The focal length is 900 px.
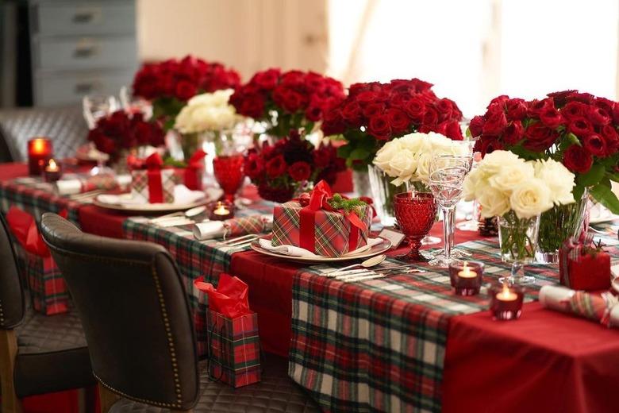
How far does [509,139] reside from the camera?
1.74 metres

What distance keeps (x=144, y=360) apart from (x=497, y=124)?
2.63 feet

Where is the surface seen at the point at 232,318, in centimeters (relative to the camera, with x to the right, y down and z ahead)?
(-15, 22, 176)

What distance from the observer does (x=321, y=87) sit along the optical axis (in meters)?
2.55

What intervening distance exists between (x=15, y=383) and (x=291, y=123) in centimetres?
109

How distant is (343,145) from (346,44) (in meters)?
2.73

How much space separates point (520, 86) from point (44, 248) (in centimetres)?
237

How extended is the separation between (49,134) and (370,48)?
163 cm

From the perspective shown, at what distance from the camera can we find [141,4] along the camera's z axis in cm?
550

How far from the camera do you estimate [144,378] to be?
1593mm

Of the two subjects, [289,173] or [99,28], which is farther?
[99,28]

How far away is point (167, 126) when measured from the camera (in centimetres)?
313

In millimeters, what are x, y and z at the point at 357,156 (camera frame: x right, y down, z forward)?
(113, -117, 2133)

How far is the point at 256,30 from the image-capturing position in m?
5.58

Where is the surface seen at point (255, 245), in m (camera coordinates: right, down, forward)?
(-0.11, 0.08, 1.94)

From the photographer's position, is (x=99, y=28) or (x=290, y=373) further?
(x=99, y=28)

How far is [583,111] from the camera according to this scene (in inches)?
67.2

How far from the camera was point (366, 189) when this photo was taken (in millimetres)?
2422

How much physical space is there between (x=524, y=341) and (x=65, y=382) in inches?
46.2

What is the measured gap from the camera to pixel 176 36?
5.64 meters

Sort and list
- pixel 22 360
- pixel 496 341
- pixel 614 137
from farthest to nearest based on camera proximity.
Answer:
pixel 22 360
pixel 614 137
pixel 496 341

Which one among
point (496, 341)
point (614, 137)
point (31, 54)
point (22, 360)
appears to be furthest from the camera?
point (31, 54)
